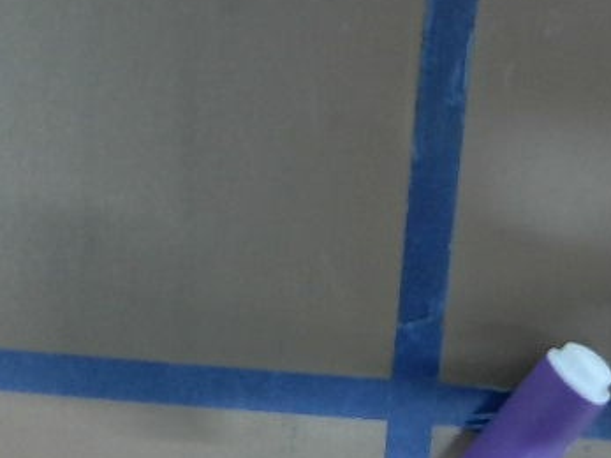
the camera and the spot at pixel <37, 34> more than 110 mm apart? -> yes
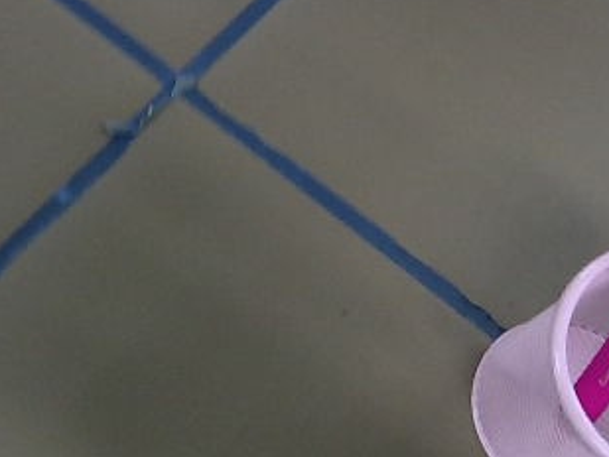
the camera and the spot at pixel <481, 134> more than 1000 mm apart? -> no
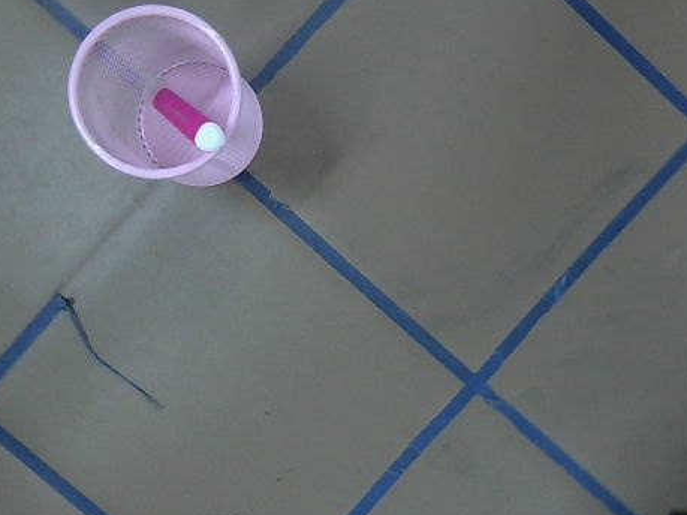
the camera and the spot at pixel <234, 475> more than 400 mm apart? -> yes
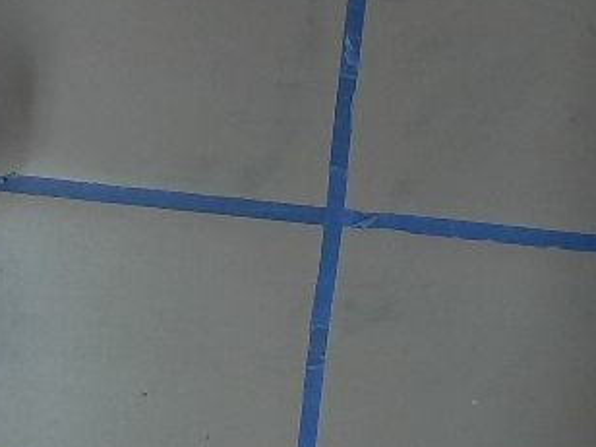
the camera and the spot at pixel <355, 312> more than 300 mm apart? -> yes
